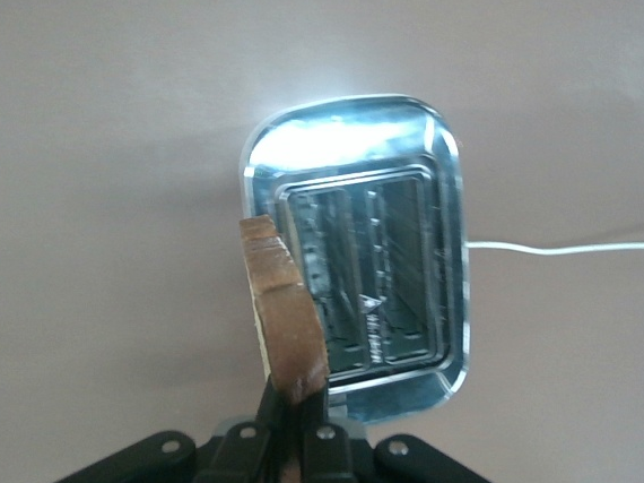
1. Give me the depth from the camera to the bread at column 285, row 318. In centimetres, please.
Estimated at 15.5 centimetres.
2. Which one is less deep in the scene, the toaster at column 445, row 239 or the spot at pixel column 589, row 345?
Pretty sure it's the toaster at column 445, row 239.
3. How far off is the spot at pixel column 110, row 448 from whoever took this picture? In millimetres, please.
The camera is 526 millimetres from the spot at pixel column 110, row 448.
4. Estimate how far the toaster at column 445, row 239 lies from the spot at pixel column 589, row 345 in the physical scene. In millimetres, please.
About 396 millimetres.
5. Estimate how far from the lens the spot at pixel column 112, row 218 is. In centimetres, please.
Around 46.2 centimetres.
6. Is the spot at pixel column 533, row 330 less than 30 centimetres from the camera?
Nope
